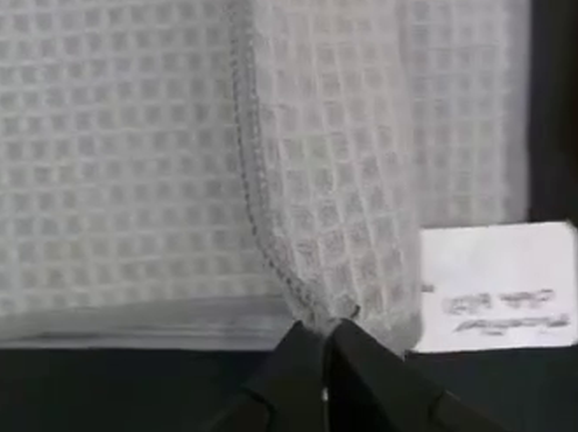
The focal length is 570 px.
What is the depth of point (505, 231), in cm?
17.2
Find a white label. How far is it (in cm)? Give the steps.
Position in the image: (501, 285)
Endpoints: (494, 225), (500, 348)
Size in pixels = √((500 − 494)² + (348 − 225)²) = 123 px
Physical size ≈ 3.7 cm
Depth = focal length × physical size / size in pixels = 570 × 3.7 / 123 = 17.1 cm
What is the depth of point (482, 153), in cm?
17.1
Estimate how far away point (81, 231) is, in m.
0.161
